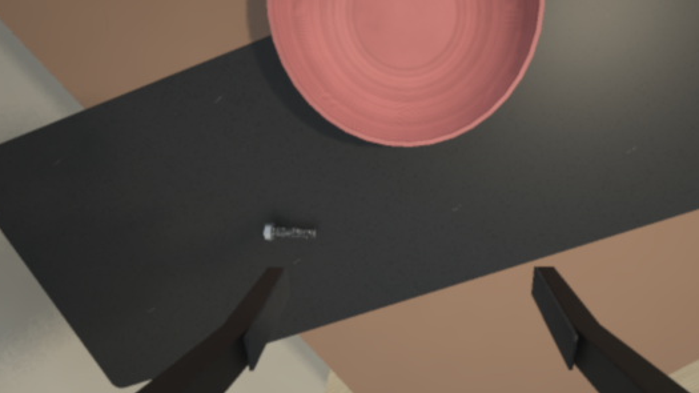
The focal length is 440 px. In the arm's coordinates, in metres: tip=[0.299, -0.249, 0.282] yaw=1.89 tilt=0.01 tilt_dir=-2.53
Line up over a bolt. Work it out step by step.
Bolt: pixel (285, 232)
Spot straight below the gripper: (410, 136)
Gap right in the image ≈ -0.106 m
Gap up in the image ≈ -0.080 m
Image right, in the arm's axes = (cos(yaw), sin(yaw)) = (cos(1.89), sin(1.89)) = (-0.314, 0.949)
Image up, in the arm's axes = (-sin(yaw), cos(yaw)) = (-0.949, -0.314)
Move = gap right × image right + gap up × image up = -0.106 × (-0.314, 0.949) + (-0.080) × (-0.949, -0.314) = (0.109, -0.075) m
Target = tip + move = (0.299, -0.249) + (0.109, -0.075) = (0.408, -0.324) m
Length of the move = √(0.109² + (-0.075)²) = 0.132 m
Lined up already (within 0.02 m)? 0.132 ≥ 0.02, so no
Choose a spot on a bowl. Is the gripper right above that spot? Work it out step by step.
Bowl: pixel (405, 8)
Spot straight below the gripper: (410, 136)
Gap right in the image ≈ -0.003 m
Gap up in the image ≈ 0.095 m
Image right, in the arm's axes = (cos(yaw), sin(yaw)) = (cos(1.89), sin(1.89)) = (-0.314, 0.949)
Image up, in the arm's axes = (-sin(yaw), cos(yaw)) = (-0.949, -0.314)
Move = gap right × image right + gap up × image up = -0.003 × (-0.314, 0.949) + 0.095 × (-0.949, -0.314) = (-0.089, -0.033) m
Target = tip + move = (0.299, -0.249) + (-0.089, -0.033) = (0.210, -0.282) m
Length of the move = √((-0.089)² + (-0.033)²) = 0.095 m
Lined up (within 0.02 m)? 0.095 ≥ 0.02, so no
